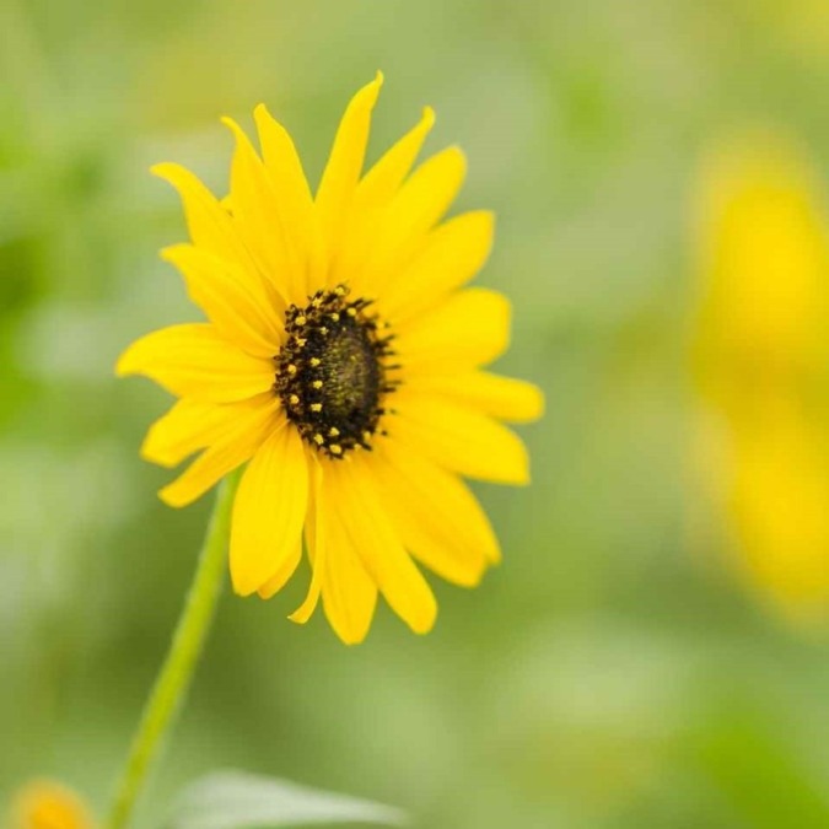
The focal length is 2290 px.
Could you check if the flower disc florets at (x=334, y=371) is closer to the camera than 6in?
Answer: no
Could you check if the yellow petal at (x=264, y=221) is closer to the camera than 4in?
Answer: no
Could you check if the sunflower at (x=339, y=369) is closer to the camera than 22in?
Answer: yes
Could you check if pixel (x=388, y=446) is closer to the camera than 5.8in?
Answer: no
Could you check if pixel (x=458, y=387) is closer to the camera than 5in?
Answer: no
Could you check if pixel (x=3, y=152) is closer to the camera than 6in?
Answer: no
